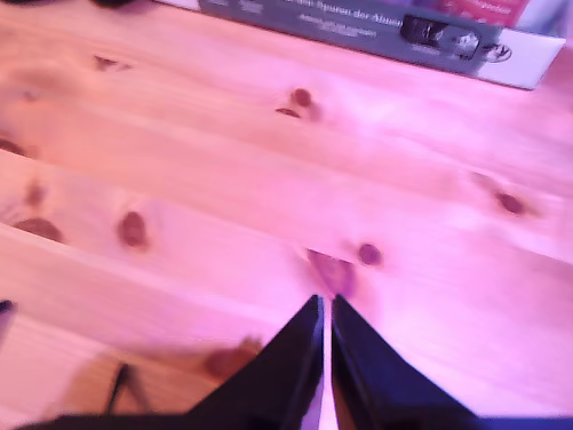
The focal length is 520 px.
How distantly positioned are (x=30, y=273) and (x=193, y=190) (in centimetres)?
10.9

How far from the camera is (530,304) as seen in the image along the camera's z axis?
322mm

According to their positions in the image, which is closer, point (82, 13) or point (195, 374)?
point (195, 374)

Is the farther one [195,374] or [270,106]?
[270,106]

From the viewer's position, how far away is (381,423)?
7.5cm

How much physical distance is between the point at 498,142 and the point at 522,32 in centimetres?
7.7

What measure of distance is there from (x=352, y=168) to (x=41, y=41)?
0.25m

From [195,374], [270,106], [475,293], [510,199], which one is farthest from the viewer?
[270,106]

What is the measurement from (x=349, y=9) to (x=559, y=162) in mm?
189

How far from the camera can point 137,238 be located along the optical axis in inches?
13.21

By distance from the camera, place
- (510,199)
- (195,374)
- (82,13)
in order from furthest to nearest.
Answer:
(82,13) → (510,199) → (195,374)

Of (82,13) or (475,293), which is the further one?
(82,13)

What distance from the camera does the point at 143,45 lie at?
0.40 m

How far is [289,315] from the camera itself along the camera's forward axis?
0.32 meters

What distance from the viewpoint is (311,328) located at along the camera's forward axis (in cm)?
11.0

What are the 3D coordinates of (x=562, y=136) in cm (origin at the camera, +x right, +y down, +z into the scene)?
(20.7, -5.9, 37.7)

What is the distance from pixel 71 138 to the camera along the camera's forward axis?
0.37 meters

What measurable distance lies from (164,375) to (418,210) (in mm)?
190

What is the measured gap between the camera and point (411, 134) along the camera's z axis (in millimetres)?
375

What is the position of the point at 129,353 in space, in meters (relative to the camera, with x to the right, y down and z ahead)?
(-0.089, 0.079, 0.305)

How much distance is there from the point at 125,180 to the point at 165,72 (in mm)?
93

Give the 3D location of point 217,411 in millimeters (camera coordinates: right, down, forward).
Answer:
(-10, 30, 80)

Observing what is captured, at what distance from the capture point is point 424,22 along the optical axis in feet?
1.18
